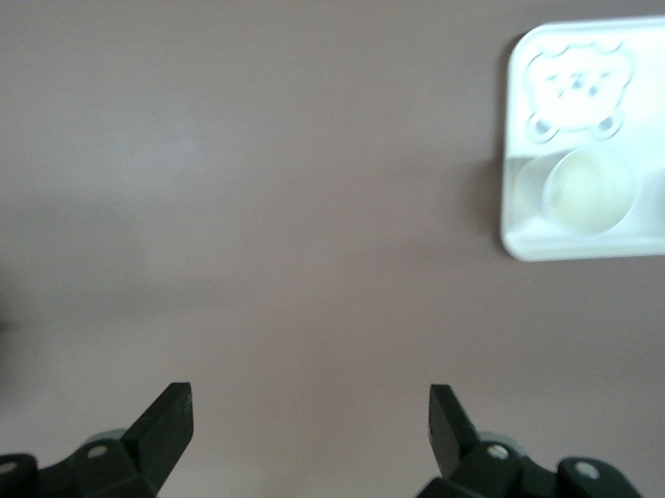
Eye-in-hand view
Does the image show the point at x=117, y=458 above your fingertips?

no

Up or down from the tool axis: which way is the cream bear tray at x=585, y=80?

up

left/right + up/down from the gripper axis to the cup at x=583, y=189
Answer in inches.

right 9.9 inches; up 4.1 inches

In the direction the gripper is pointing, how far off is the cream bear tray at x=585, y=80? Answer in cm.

23.5 centimetres

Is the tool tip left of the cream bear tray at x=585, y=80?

yes

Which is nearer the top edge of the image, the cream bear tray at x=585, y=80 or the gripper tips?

the cream bear tray at x=585, y=80

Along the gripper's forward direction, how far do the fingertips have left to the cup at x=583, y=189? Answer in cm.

23.6 centimetres

